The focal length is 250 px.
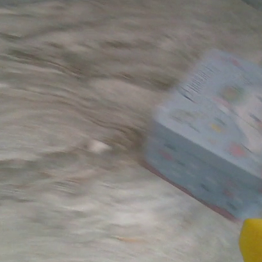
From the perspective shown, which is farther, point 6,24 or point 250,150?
point 6,24

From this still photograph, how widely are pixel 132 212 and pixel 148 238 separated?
29 millimetres

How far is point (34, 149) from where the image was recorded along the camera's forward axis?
0.278 meters

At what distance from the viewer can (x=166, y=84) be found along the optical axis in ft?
1.309

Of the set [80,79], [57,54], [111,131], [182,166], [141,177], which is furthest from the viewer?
[57,54]

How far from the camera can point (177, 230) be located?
242mm

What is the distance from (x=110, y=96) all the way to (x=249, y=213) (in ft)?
0.730

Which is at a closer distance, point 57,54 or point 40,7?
point 57,54

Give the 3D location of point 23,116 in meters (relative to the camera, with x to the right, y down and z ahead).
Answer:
(-0.137, -0.019, 0.309)

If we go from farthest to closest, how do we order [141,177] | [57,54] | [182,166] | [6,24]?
[6,24]
[57,54]
[141,177]
[182,166]

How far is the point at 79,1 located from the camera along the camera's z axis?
56.8 cm

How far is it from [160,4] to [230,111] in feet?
1.509

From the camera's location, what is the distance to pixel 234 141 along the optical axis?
22.8cm

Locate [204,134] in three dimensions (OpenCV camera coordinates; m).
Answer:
(0.065, 0.003, 0.231)

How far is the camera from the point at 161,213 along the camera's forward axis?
0.825 ft

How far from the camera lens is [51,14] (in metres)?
0.508

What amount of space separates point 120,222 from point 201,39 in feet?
1.376

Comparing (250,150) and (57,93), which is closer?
(250,150)

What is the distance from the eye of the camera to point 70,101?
0.340m

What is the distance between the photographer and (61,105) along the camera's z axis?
33.3 centimetres

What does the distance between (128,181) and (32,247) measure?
0.114 m

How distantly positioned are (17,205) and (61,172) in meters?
0.055

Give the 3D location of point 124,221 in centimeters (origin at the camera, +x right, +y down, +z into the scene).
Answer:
(-0.6, 8.7, 23.9)
